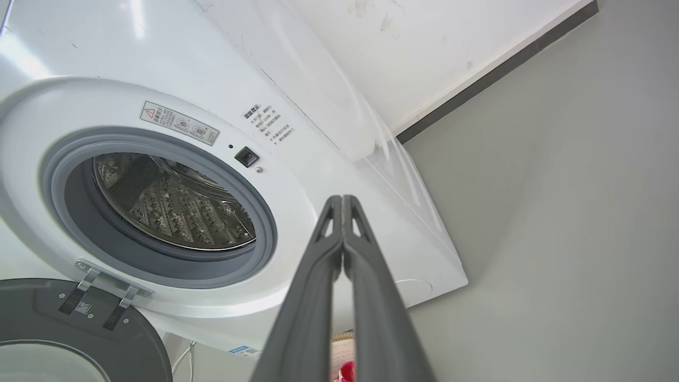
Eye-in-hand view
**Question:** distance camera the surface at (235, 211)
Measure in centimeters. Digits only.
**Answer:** 82

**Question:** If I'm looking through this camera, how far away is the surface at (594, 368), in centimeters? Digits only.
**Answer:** 35

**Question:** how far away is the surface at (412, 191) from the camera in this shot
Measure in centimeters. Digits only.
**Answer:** 57

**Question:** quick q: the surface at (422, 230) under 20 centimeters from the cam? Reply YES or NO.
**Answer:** NO.

